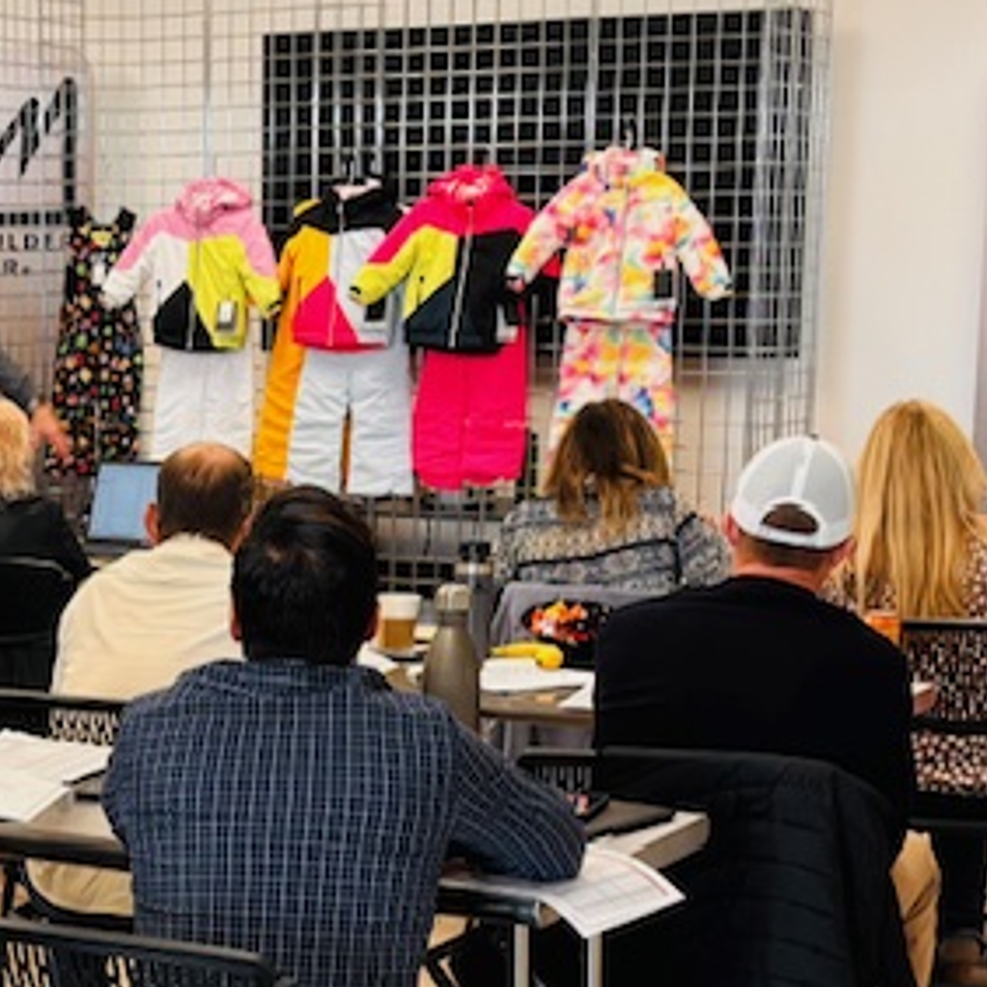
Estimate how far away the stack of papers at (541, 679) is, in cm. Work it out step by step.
Opposite edges: (480, 674), (594, 678)
True size ≈ 20.8 cm
Size in pixels = sqrt((594 - 480)^2 + (678 - 674)^2) = 114 px
Focal length ≈ 2610 px
Distance from the camera = focal length * true size / size in pixels = 2610 * 20.8 / 114 = 476.2 cm
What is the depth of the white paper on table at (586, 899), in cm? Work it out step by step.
Opposite edges: (500, 891), (682, 895)
True size ≈ 21.0 cm
Size in pixels = sqrt((682 - 500)^2 + (895 - 891)^2) = 182 px
Distance from the camera = focal length * true size / size in pixels = 2610 * 21.0 / 182 = 301.2 cm
